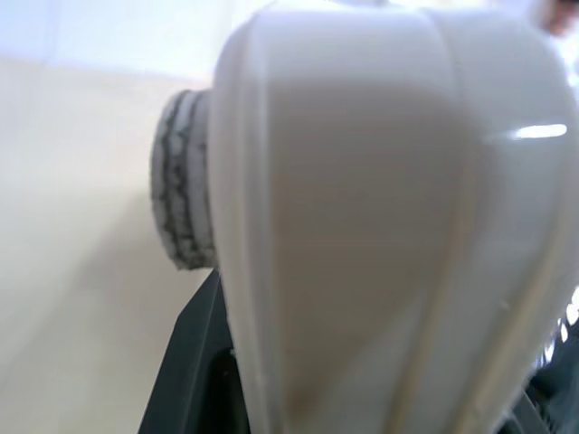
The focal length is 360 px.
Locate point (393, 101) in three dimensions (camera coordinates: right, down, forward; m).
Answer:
(0.014, -0.016, 0.049)

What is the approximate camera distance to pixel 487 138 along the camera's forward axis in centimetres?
4.7

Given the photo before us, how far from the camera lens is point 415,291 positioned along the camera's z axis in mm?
51

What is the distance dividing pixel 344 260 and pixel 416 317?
14 millimetres

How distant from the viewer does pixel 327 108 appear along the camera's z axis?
0.049 m

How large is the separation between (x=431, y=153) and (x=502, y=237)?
0.052 feet

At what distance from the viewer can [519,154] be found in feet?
0.157

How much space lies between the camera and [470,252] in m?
0.049

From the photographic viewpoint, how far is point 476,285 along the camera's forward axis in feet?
0.167

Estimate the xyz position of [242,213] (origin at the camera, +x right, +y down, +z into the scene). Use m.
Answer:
(-0.007, -0.001, 0.051)

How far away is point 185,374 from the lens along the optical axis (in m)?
0.062

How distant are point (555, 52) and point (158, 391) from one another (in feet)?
0.278

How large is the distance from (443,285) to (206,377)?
0.042 meters

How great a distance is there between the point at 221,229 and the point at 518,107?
0.150 ft

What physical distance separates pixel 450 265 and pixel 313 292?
0.020 m

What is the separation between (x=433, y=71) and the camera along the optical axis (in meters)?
0.050

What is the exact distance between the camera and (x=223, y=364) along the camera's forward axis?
60mm

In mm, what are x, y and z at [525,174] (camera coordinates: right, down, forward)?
(32, -6, 48)
